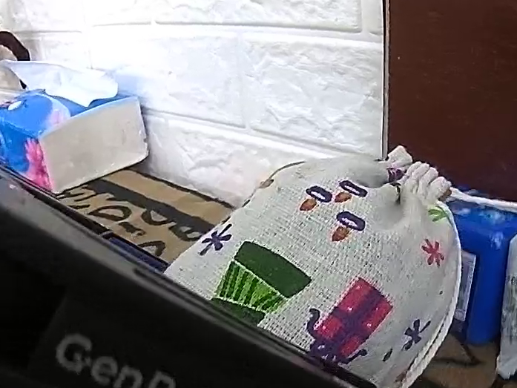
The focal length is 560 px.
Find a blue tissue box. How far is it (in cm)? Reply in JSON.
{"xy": [484, 230], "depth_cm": 21.7}
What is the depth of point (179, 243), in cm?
33.5
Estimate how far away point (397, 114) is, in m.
0.283
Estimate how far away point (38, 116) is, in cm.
42.1
